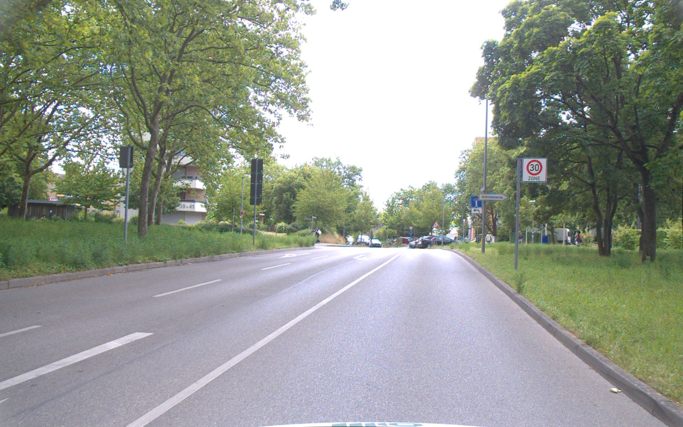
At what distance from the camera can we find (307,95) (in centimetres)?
2417

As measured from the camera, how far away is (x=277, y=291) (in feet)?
38.3

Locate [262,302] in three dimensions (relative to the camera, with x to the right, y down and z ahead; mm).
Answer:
(-1496, 1545, 10120)

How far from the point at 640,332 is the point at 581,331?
2.20ft

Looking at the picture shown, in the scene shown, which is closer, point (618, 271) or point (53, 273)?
point (53, 273)

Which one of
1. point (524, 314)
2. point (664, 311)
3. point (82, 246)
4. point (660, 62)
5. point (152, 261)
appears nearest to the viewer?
point (664, 311)

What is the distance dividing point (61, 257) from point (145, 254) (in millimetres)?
3460

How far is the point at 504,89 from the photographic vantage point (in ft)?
58.9

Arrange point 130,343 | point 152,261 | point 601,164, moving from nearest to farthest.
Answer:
point 130,343 < point 152,261 < point 601,164

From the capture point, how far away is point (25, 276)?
11.4 meters

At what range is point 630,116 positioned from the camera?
745 inches

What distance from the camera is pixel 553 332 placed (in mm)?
7912

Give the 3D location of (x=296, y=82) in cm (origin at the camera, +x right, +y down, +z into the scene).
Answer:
(-206, -494, 2338)

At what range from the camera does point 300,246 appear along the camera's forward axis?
104 feet

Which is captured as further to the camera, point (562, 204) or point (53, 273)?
point (562, 204)

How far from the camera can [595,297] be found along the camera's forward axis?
32.4 feet

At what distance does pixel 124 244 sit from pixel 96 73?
1928cm

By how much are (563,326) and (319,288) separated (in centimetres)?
564

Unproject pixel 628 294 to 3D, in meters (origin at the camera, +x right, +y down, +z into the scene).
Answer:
(5.13, 1.47, 10.49)

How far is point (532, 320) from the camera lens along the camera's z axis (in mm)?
8860

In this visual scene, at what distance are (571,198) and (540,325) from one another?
66.6 feet

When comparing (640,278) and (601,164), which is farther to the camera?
(601,164)

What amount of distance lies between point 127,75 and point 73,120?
17802 millimetres
